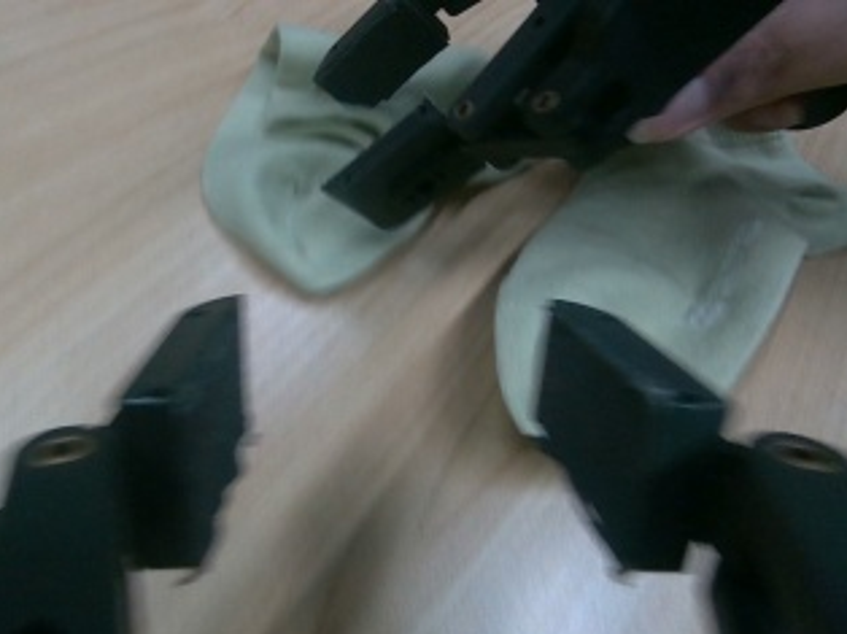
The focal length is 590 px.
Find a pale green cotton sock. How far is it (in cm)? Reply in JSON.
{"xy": [686, 225], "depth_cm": 19.7}
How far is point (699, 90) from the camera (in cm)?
14.0
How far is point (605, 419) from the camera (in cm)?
7.9
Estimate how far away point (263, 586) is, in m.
0.124
